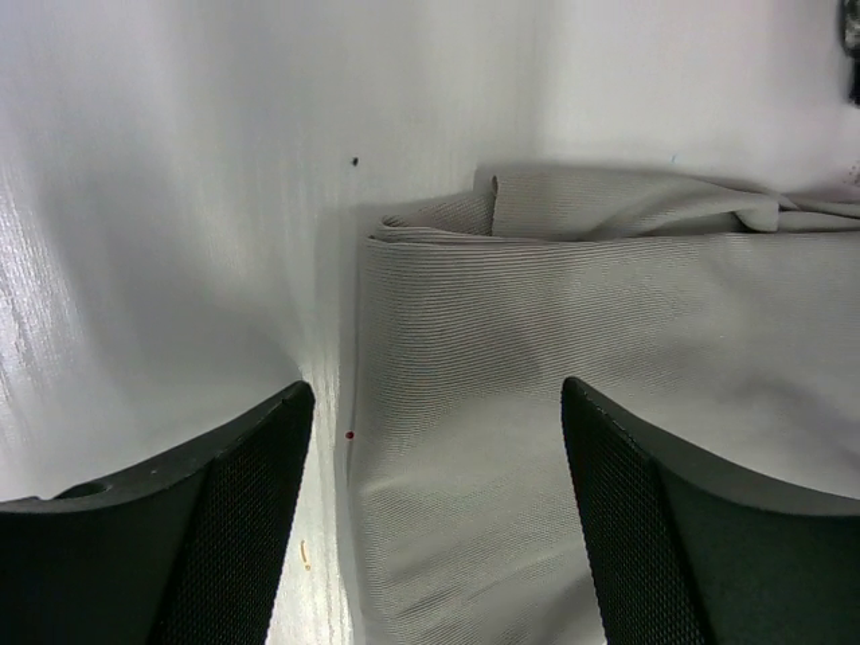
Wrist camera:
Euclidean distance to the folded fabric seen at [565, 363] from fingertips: 5cm.
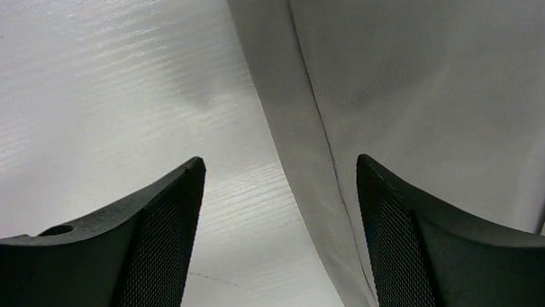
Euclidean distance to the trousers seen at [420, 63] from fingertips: 8cm.
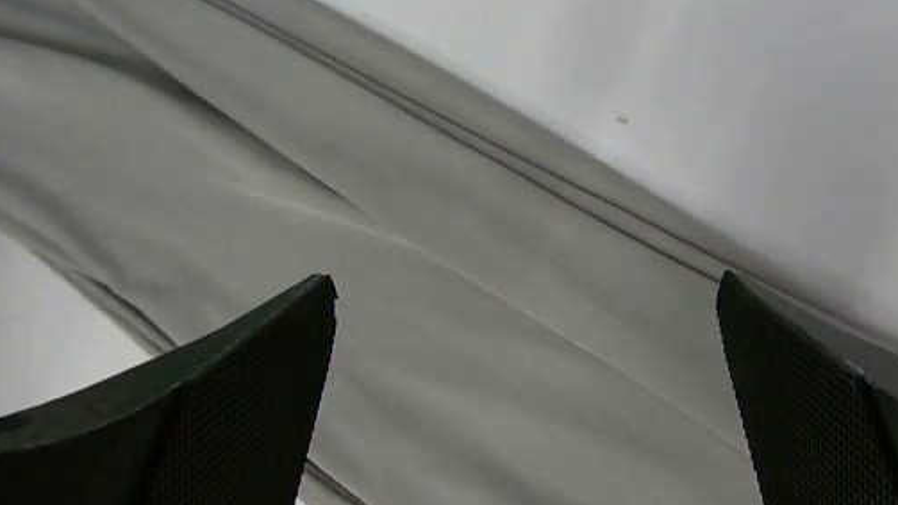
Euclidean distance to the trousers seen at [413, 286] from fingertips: 17cm.
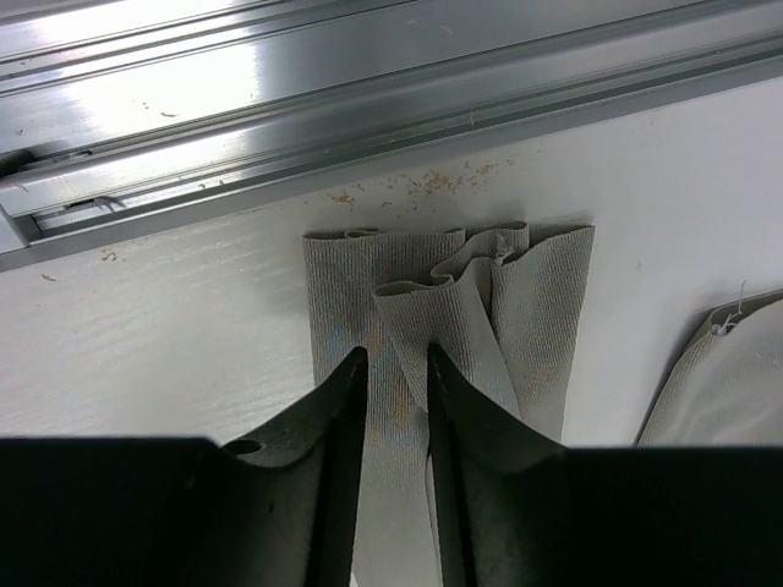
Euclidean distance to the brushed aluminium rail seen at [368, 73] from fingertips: 10cm.
